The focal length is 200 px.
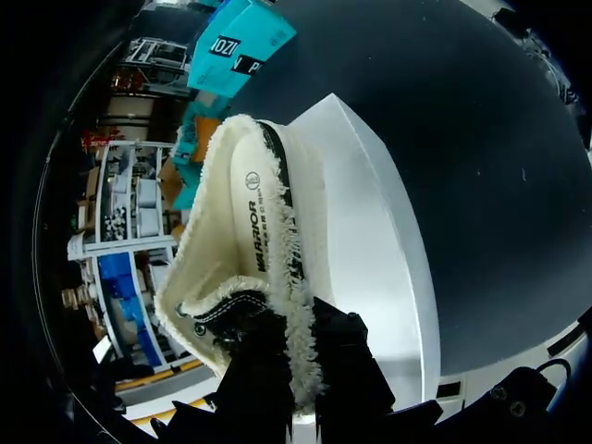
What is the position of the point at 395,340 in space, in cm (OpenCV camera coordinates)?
(14.4, 17.4, 23.7)

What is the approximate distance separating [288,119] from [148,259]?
1920 millimetres

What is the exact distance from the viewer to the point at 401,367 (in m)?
0.23

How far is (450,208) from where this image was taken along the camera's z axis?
0.618ft

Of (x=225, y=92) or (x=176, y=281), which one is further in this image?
(x=225, y=92)

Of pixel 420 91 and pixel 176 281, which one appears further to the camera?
pixel 420 91

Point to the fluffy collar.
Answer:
(294,356)

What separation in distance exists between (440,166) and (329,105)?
6.50 inches

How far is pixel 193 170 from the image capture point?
1.40 m

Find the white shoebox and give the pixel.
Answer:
(370,250)

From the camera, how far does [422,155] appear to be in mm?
206

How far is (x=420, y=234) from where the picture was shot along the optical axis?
214 mm

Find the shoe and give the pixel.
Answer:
(248, 222)

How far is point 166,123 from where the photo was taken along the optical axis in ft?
7.42

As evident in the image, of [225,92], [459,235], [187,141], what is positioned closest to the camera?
[459,235]

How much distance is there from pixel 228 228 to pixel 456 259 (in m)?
0.25

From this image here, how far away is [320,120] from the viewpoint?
13.8 centimetres

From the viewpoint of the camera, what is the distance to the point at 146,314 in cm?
121.0

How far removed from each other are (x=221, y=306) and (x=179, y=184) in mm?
1723

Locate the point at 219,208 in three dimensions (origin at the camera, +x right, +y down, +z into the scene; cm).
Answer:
(-5.0, -1.1, 11.3)
